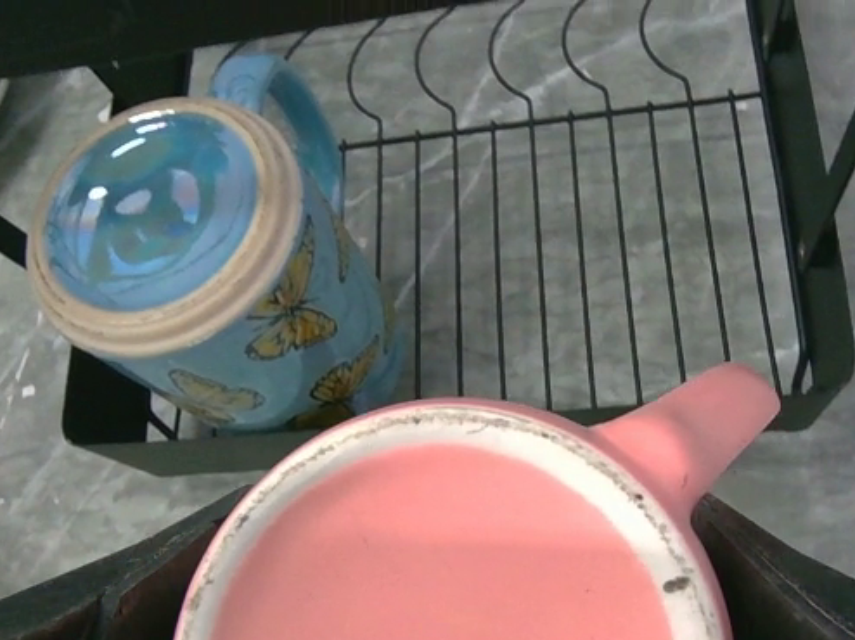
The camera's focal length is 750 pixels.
I'm about to grab the blue mug at x=198, y=267. How wide is it in millimeters? No need to be exact. 86 millimetres
Does the rack at x=591, y=224 or the blue mug at x=198, y=267 sit farther from the camera? the rack
Between the blue mug at x=198, y=267 and the rack at x=591, y=224, what's the distance in millimeters? No need to be exact. 195 millimetres
